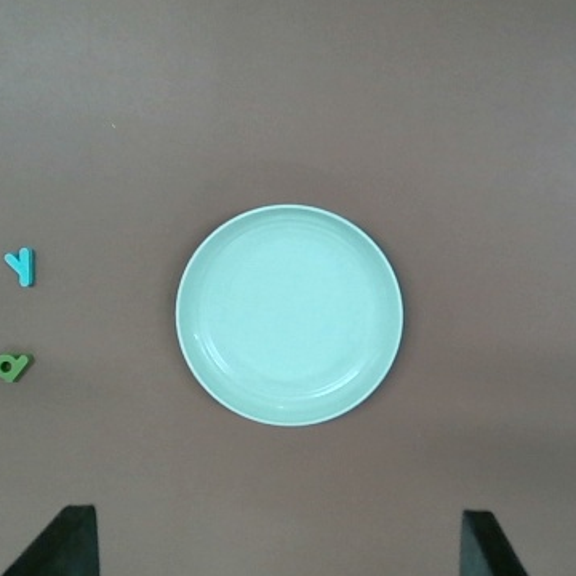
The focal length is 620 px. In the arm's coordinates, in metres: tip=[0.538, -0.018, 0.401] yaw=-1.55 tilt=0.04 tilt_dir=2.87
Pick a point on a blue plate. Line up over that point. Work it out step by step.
Blue plate: at (287, 303)
Spot straight below the gripper: (314, 295)
Offset right in the image ≈ -0.024 m
Offset up in the image ≈ -0.006 m
Image right, in the arm's axes = (cos(yaw), sin(yaw)) = (cos(-1.55), sin(-1.55)) = (0.021, -1.000)
Image up, in the arm's axes = (-sin(yaw), cos(yaw)) = (1.000, 0.021)
Move = offset right × image right + offset up × image up = -0.024 × (0.021, -1.000) + (-0.006) × (1.000, 0.021) = (-0.007, 0.024) m
Target = tip + move = (0.538, -0.018) + (-0.007, 0.024) = (0.531, 0.006) m
Distance to move = √((-0.007)² + 0.024²) = 0.025 m
Lined up already (within 0.02 m)? 0.025 ≥ 0.02, so no
